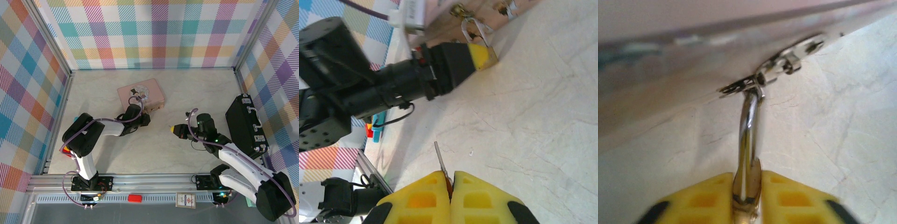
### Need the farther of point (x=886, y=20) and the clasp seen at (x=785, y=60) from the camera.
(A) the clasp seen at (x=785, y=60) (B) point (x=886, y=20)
(B) point (x=886, y=20)

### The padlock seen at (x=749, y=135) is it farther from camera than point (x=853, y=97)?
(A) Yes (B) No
(B) No

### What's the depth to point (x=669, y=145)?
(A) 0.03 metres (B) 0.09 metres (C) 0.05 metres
(B) 0.09 metres

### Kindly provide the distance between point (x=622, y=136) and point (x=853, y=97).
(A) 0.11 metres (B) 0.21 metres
(B) 0.21 metres

